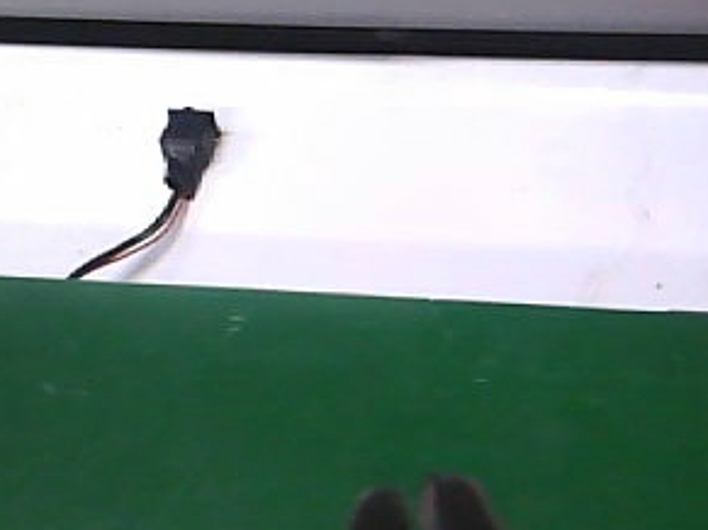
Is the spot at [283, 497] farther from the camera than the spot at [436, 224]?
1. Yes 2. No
2. No
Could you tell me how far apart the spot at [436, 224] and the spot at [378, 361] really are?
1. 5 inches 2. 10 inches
1. 5 inches
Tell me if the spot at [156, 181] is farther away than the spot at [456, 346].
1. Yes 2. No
1. Yes
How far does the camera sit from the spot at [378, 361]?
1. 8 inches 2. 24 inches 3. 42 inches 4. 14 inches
4. 14 inches
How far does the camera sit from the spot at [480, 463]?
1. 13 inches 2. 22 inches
1. 13 inches
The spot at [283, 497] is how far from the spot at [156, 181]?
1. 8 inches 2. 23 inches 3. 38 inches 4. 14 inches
1. 8 inches
